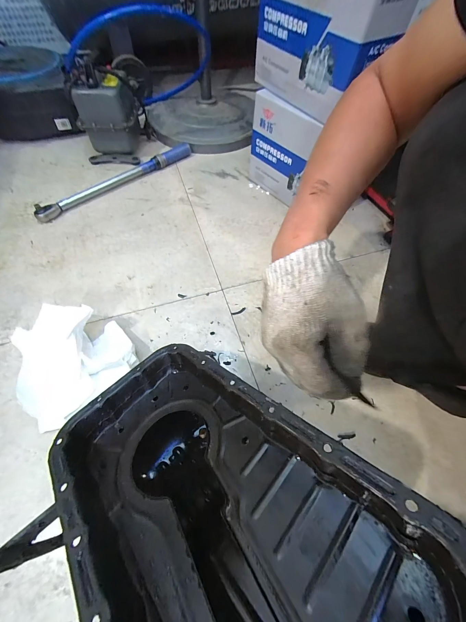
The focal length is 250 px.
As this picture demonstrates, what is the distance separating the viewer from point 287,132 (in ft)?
1.963

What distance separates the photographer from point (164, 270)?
1.949 ft

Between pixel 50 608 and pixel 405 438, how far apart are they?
56.3 centimetres

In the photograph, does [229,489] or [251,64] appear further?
[251,64]

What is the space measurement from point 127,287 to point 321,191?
46.7 centimetres

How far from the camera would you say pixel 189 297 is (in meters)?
0.561

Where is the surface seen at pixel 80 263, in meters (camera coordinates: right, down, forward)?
(-0.364, -0.113, 0.596)

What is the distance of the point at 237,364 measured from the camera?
1.603 feet

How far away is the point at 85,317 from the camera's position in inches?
16.94

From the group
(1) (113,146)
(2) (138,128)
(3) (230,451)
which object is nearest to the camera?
(3) (230,451)

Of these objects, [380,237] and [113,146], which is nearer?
[380,237]

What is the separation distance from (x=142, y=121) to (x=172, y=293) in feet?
2.338

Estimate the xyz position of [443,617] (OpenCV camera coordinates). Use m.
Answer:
(0.121, 0.176, 0.143)

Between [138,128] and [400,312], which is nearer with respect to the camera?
[400,312]

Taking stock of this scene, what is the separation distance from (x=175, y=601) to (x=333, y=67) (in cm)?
75.7

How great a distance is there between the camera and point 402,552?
0.562ft

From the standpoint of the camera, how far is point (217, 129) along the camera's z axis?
0.860 metres

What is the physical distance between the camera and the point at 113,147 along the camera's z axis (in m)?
0.775

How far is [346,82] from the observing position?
1.545ft

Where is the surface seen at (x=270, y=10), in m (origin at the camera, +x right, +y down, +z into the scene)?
(0.075, -0.609, 0.507)

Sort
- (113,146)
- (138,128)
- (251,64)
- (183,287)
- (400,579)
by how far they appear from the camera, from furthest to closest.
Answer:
(251,64) → (138,128) → (113,146) → (183,287) → (400,579)

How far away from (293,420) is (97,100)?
89.3 cm

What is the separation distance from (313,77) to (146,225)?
0.490 metres
